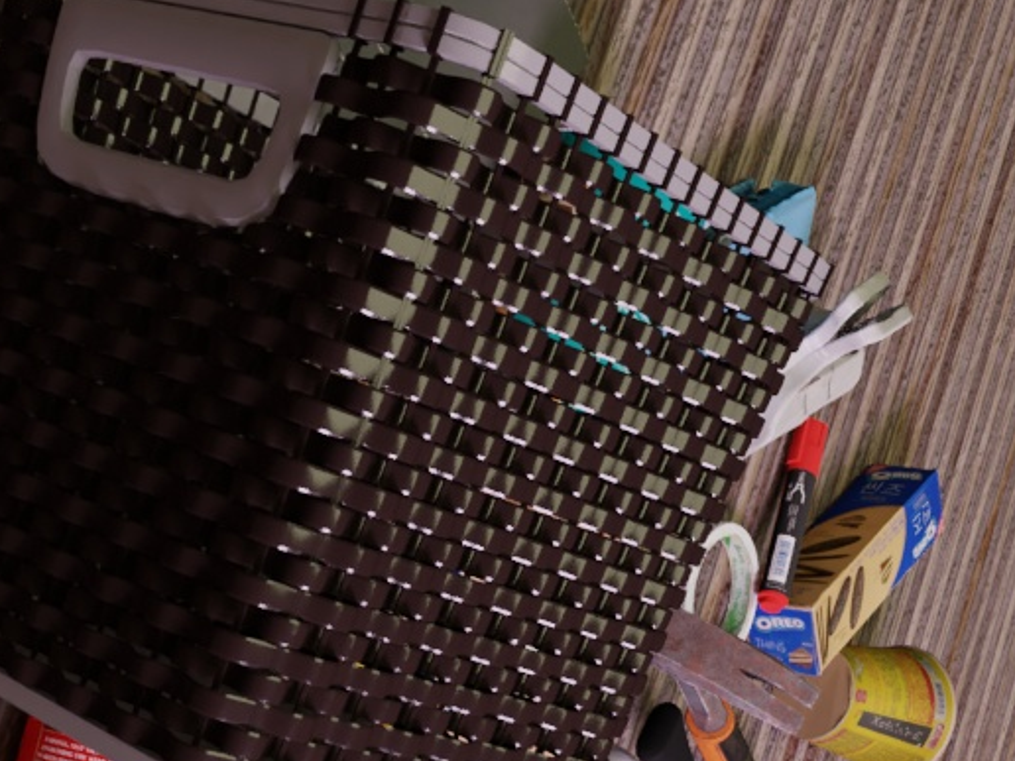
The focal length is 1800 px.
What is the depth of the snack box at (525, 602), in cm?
95.4
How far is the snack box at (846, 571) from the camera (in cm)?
127.8
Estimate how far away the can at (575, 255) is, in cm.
91.4
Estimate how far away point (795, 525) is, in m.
1.206
